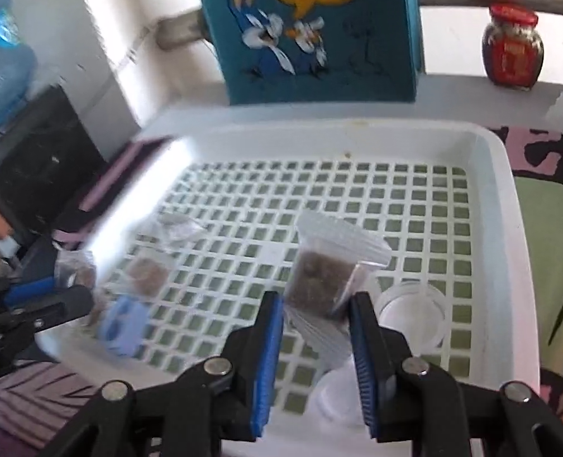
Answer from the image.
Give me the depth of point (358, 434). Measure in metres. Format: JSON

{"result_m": 0.138}

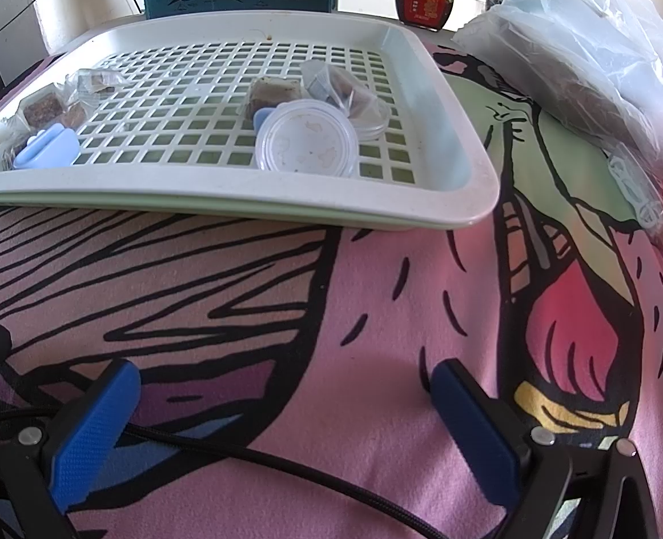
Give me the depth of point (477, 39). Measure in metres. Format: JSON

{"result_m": 0.294}

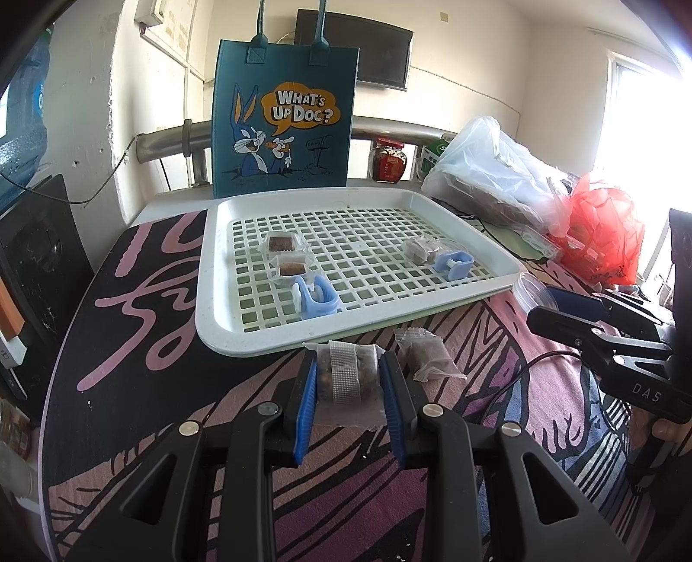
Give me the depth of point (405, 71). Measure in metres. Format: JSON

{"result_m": 1.253}

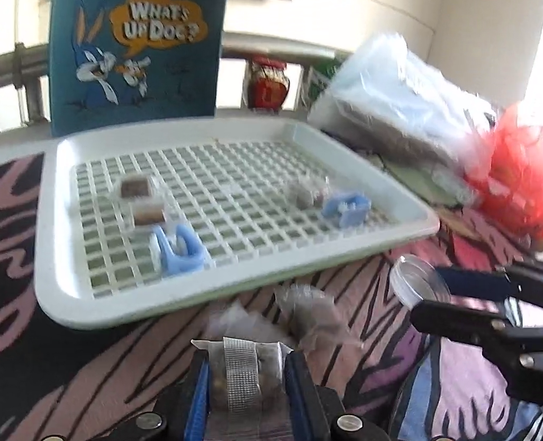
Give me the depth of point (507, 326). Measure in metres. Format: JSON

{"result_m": 0.122}

